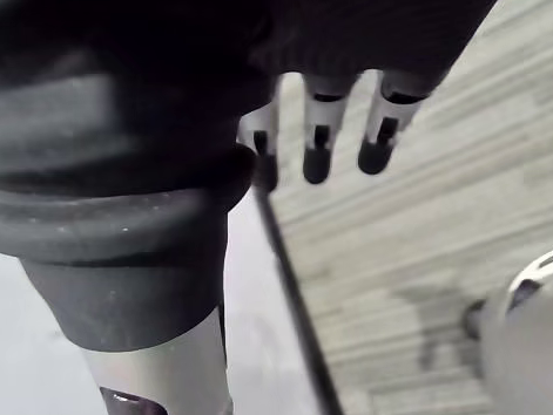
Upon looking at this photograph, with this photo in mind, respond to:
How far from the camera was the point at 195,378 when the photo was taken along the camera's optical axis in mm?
71

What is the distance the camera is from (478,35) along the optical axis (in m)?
0.573

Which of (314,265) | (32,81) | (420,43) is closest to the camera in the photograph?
(32,81)

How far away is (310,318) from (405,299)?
179mm

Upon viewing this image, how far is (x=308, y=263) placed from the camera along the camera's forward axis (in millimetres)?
672

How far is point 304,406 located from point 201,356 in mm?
630

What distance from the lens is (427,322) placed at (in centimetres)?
56.7

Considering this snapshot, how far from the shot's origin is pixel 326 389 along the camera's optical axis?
2.083 ft

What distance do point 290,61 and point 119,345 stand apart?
68mm

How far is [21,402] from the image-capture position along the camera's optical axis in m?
0.281

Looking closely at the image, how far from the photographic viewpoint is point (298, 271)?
680 mm

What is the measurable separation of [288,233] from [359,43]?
2.056ft

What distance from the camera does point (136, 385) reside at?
6.6 cm

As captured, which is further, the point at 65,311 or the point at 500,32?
the point at 500,32

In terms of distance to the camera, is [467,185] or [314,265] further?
[314,265]

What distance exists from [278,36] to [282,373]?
0.614 meters

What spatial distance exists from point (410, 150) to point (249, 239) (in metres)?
0.327

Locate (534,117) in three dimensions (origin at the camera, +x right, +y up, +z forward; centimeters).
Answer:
(39.0, 13.5, 52.7)

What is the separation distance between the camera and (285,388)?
1.922ft

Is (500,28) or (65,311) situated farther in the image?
(500,28)

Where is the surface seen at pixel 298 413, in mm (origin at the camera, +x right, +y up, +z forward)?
(39, -348, 590)

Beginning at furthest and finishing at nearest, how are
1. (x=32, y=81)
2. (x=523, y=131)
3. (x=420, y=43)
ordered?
1. (x=523, y=131)
2. (x=420, y=43)
3. (x=32, y=81)

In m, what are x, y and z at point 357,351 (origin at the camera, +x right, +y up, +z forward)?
(0.144, -0.253, 0.615)
